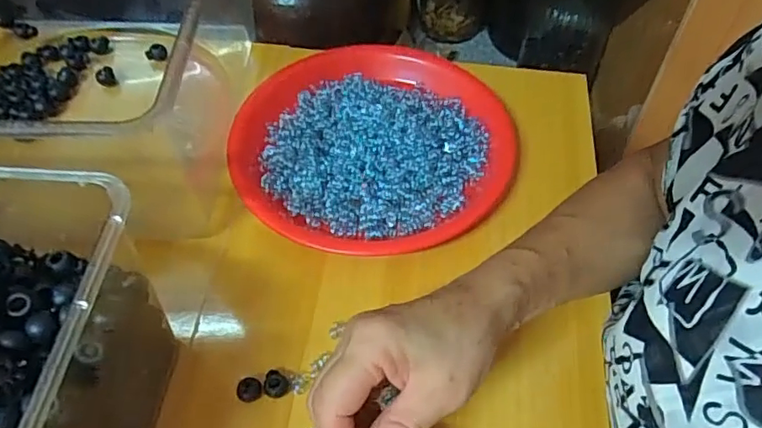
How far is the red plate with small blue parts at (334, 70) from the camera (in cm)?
46.0
